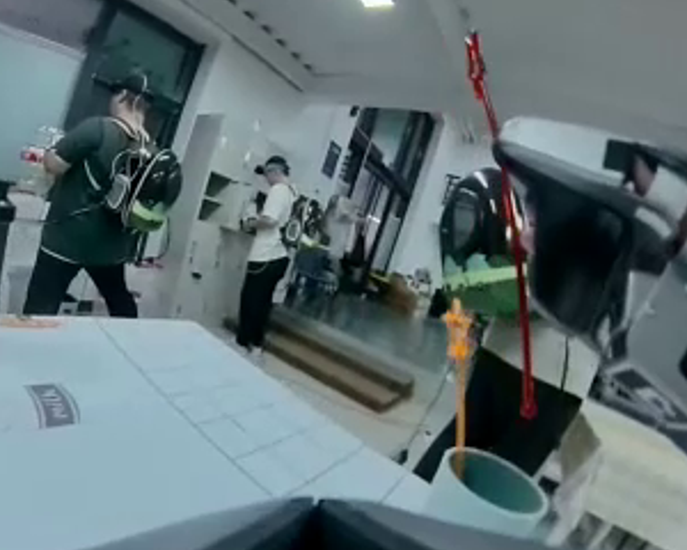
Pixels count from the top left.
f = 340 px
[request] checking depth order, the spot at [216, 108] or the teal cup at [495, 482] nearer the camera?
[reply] teal cup at [495, 482]
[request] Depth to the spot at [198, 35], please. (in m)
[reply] 2.72
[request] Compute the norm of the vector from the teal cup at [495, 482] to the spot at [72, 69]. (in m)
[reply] 3.37
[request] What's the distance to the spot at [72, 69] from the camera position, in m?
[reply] 2.06
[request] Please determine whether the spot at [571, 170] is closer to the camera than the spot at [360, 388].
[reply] yes
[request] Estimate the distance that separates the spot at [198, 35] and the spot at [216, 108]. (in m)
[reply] 0.72
